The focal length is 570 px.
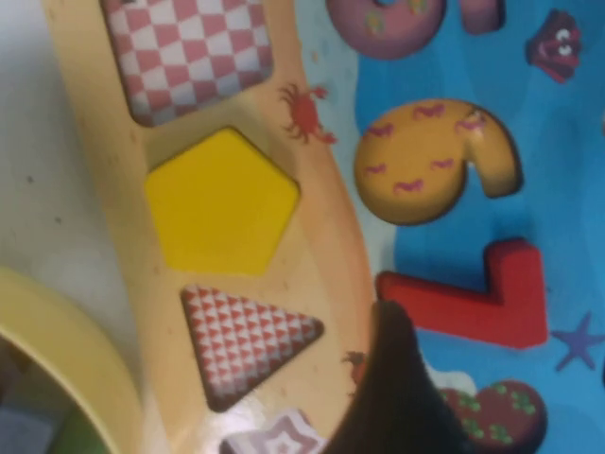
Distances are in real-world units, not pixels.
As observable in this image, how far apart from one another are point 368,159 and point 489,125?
0.099 ft

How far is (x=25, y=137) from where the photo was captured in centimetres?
13.8

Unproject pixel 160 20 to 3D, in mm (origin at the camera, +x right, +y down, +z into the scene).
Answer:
(-31, -49, 132)

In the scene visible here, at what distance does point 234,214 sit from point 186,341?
0.123ft

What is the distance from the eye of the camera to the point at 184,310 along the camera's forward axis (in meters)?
0.15

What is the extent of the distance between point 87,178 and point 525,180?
4.19 inches

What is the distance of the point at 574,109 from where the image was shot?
136mm

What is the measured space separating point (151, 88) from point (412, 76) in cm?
6.1

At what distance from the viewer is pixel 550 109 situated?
136 millimetres

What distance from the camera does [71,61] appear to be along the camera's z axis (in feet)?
0.43

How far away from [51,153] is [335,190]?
0.227 ft

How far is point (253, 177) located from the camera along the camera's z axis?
0.13 metres

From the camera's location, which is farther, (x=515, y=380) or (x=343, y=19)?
(x=515, y=380)

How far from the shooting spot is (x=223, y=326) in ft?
0.49

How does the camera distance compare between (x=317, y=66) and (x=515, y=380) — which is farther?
(x=515, y=380)

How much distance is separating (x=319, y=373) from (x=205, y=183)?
59mm

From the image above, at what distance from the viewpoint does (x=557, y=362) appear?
151mm

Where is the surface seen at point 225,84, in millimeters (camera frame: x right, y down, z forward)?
(-16, -35, 135)

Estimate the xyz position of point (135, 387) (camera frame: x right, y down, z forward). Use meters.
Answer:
(-0.042, 0.040, 0.150)

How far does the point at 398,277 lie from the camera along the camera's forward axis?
142 millimetres
